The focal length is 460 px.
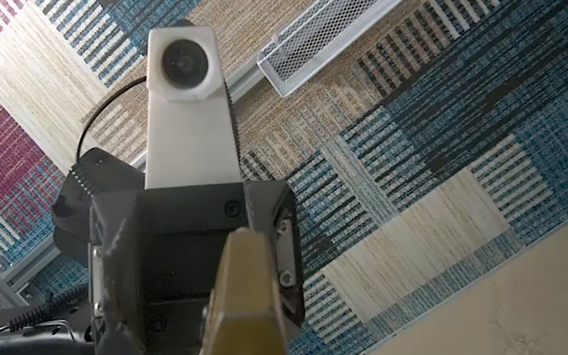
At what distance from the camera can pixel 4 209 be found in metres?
0.688

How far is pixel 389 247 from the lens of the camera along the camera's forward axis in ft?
2.312

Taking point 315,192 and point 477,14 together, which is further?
point 315,192

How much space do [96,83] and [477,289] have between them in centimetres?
57.4

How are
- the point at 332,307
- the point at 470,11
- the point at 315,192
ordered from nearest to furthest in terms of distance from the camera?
the point at 470,11 < the point at 315,192 < the point at 332,307

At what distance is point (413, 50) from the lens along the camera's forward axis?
0.614m

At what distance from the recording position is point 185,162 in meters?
0.224

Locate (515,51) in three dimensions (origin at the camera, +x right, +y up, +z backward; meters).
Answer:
(0.296, 0.155, -0.614)

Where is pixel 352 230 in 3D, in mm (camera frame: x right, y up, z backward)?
(97, -71, -698)

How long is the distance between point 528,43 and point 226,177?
0.538 meters

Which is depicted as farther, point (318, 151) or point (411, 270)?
point (411, 270)

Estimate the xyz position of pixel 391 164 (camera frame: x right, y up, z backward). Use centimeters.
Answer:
(14.8, 1.9, -66.5)

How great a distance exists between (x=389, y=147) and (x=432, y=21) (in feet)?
0.541

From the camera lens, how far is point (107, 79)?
62.4 centimetres

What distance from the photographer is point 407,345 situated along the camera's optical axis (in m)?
0.638

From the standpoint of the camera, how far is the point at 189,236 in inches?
8.52

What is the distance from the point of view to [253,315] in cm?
7.5

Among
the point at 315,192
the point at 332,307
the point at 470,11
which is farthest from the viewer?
the point at 332,307

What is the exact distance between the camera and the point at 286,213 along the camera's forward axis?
21.2cm

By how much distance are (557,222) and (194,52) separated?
2.093ft

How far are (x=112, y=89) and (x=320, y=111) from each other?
0.295m

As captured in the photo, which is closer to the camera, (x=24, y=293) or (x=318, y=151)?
(x=318, y=151)

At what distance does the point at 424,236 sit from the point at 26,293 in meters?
0.626
